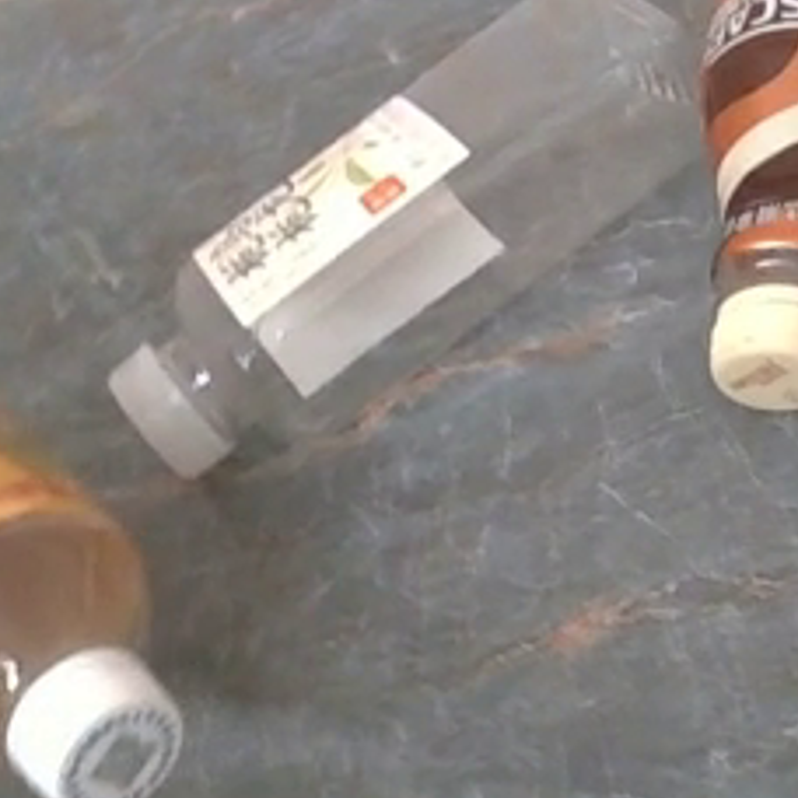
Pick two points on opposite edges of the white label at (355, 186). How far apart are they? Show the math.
Real span ≈ 7.9 cm
Edge pixels: (221, 292), (435, 123)
Span in the image = √((435 - 221)² + (292 - 123)²) = 273 px
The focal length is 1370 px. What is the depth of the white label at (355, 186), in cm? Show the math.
Distance from the camera = focal length · real span / span in the image = 1370 · 7.9 / 273 = 39.6 cm
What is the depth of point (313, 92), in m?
0.542
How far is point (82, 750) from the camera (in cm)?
25.8
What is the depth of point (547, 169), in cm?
39.4
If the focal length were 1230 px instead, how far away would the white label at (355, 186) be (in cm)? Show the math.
Distance from the camera = focal length · real span / span in the image = 1230 · 7.9 / 273 = 35.6 cm
